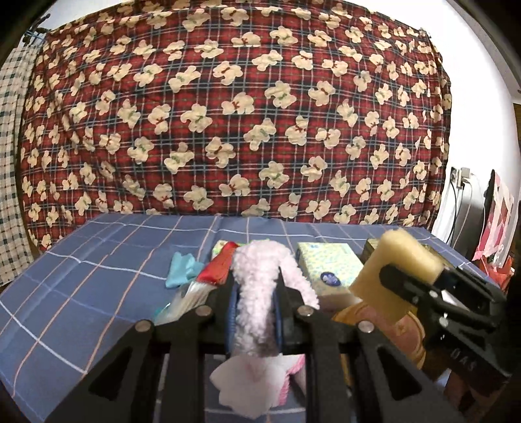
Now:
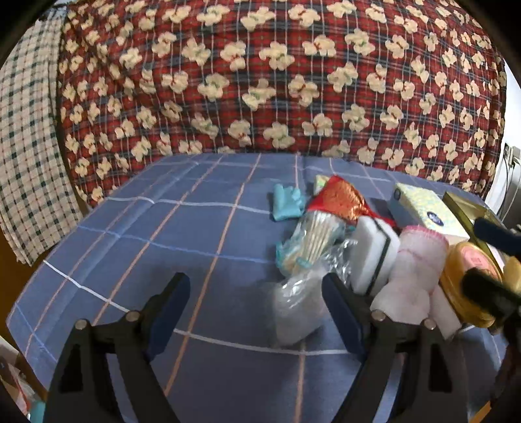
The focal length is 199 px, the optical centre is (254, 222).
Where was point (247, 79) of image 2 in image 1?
[169, 142]
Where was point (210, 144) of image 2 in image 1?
[139, 205]
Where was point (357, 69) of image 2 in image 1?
[275, 124]
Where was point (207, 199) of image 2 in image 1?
[119, 264]
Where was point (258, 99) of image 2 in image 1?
[178, 162]
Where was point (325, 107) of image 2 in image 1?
[242, 167]
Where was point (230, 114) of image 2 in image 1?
[154, 177]
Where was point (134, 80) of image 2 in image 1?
[79, 135]
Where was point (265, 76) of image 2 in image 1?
[184, 139]
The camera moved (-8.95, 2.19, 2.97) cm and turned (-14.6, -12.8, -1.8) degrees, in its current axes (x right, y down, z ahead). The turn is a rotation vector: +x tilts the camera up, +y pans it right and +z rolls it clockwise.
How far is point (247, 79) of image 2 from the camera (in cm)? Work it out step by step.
Match in image 1: (169, 142)
Lens distortion: too large to triangulate
Estimated depth ≈ 36.4 cm
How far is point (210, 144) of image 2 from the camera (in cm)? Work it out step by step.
Match in image 1: (139, 205)
Lens distortion: too large to triangulate
Estimated depth ≈ 50.1 cm
